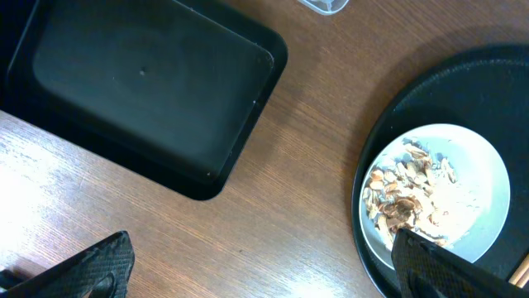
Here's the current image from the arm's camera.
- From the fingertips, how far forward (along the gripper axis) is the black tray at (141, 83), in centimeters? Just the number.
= 22.4
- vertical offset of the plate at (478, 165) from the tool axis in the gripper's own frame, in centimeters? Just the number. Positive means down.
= 8.9
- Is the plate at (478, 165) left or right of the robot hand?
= right
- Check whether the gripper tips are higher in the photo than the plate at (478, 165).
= no
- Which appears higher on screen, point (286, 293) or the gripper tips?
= the gripper tips
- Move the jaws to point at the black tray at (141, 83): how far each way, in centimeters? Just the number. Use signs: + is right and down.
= -13.6, -0.9
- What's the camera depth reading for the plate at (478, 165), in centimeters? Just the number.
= 32.6
